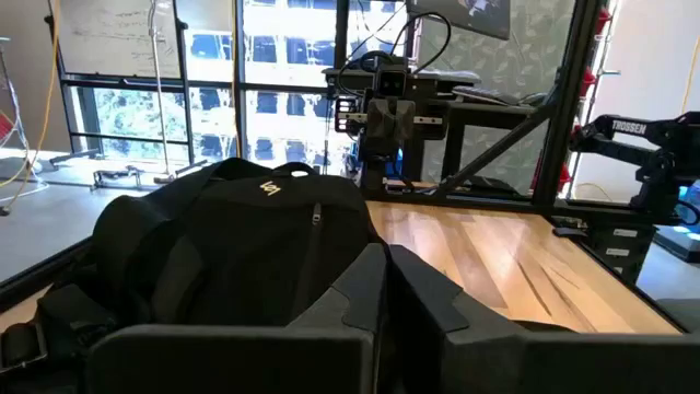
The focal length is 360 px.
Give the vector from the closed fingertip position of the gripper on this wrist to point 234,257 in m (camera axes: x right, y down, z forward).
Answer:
(-0.118, 0.033, 0.213)

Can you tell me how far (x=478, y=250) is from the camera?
1.881ft

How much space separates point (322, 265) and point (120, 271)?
171mm

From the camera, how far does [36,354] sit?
0.238 metres

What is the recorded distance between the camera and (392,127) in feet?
1.782

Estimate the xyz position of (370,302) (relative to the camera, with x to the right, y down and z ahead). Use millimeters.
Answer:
(3, 20, 68)

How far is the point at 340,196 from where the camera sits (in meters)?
0.469

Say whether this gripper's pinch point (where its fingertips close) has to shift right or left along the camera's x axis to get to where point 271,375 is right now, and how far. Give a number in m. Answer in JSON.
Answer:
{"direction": "left", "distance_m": 0.018}

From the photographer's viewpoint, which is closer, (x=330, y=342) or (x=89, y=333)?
(x=330, y=342)

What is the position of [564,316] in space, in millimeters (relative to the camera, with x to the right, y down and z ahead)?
(251, 138, 415)

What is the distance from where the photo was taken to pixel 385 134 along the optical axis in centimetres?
55.1

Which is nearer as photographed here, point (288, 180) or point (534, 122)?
point (288, 180)

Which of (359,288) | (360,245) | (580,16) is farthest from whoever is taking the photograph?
(580,16)

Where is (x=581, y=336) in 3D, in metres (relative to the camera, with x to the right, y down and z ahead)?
(0.023, 0.014, 0.035)

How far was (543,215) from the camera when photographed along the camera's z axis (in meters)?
0.749

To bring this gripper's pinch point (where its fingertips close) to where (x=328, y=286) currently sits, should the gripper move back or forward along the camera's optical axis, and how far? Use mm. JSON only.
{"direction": "forward", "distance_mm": 219}

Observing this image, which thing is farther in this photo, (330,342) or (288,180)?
(288,180)

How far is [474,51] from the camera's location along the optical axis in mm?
2512

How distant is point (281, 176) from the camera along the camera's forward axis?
50.1 centimetres

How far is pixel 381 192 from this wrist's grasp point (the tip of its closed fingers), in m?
0.667

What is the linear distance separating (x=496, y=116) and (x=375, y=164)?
1.925 ft

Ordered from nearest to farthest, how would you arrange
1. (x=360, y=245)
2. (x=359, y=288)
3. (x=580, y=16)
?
(x=359, y=288), (x=360, y=245), (x=580, y=16)

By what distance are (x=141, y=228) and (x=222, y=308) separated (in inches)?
4.07

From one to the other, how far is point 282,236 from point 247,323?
12.3 centimetres

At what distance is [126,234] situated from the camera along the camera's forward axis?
296 millimetres

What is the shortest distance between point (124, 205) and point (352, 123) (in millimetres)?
372

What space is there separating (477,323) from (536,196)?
0.774 metres
